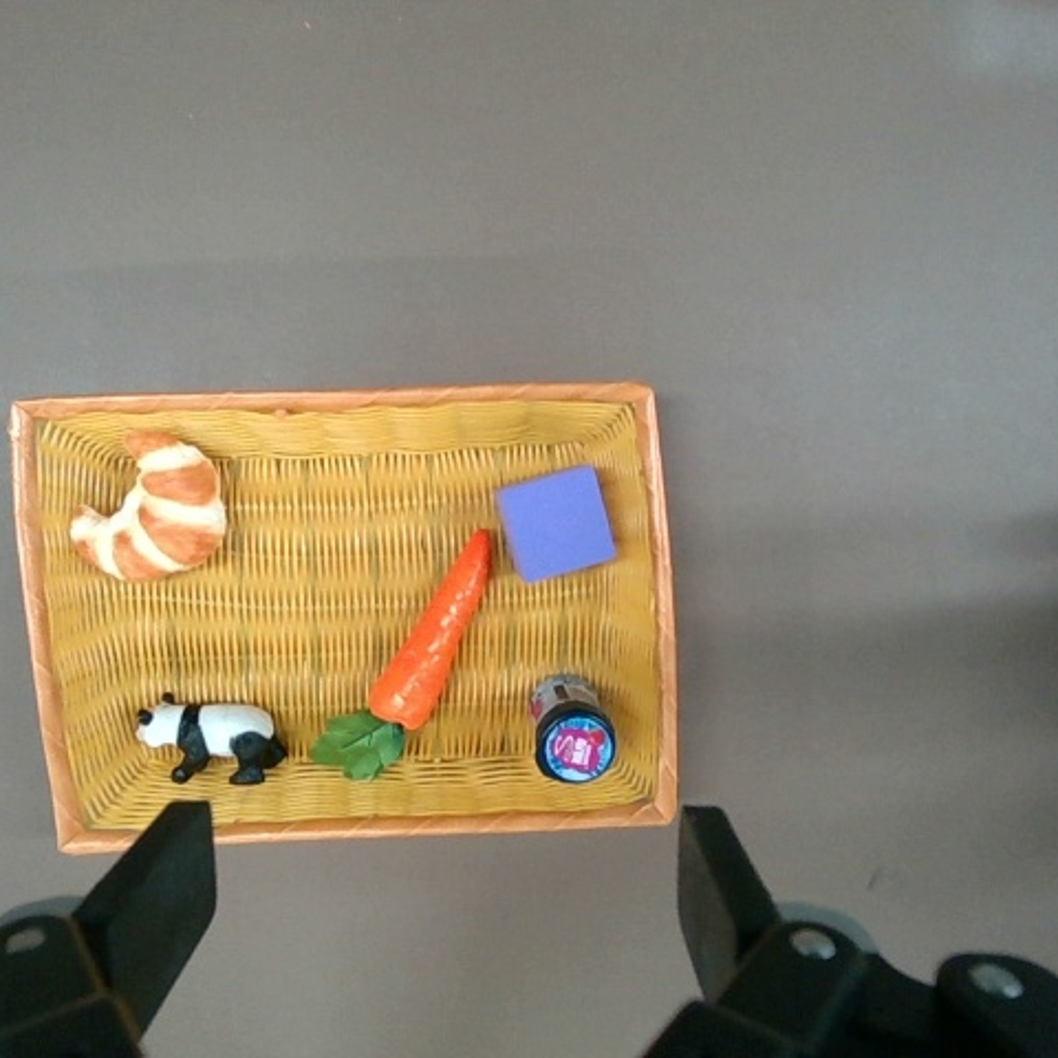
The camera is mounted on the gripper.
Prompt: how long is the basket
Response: 15.5 inches.

